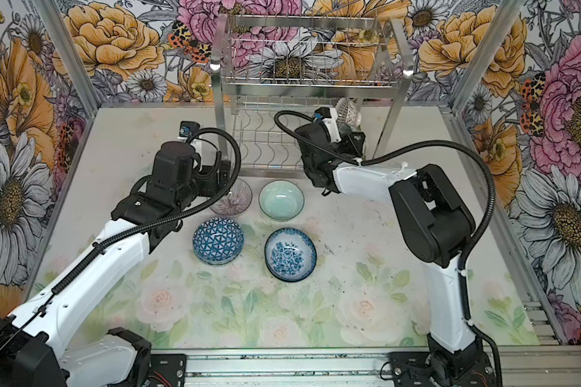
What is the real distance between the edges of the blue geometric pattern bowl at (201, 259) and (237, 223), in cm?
11.4
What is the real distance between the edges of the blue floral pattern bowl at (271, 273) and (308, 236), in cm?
11.7
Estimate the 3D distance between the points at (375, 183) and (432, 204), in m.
0.093
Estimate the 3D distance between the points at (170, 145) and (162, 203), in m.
0.093
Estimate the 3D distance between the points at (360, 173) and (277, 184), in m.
0.322
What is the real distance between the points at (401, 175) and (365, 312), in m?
0.386
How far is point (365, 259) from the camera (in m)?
0.910
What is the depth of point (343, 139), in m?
0.897
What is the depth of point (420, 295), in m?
0.856
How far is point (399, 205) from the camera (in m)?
0.583
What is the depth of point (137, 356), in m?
0.644
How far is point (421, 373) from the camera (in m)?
0.751
